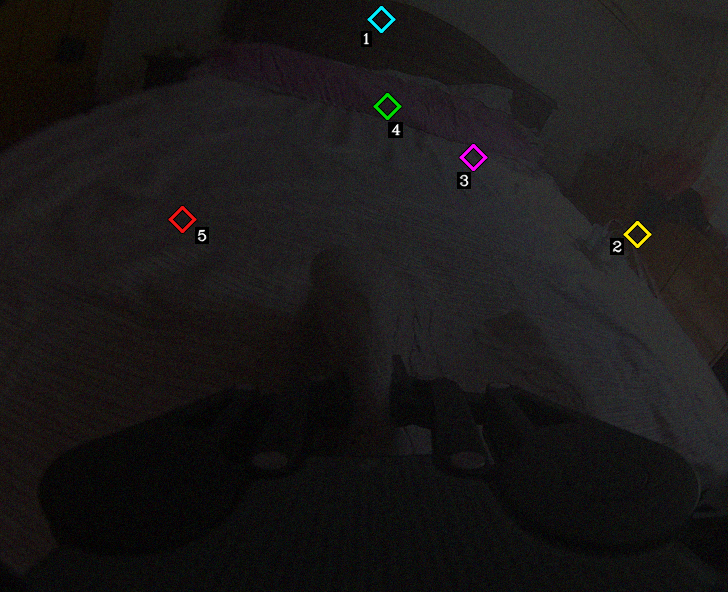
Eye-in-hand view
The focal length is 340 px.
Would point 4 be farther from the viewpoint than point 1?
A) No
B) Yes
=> A) No
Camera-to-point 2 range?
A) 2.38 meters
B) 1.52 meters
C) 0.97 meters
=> B) 1.52 meters
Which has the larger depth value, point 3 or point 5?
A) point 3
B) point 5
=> A) point 3
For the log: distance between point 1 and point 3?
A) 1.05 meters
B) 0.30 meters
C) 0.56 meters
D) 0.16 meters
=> A) 1.05 meters
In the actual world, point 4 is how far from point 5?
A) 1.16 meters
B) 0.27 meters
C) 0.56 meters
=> A) 1.16 meters
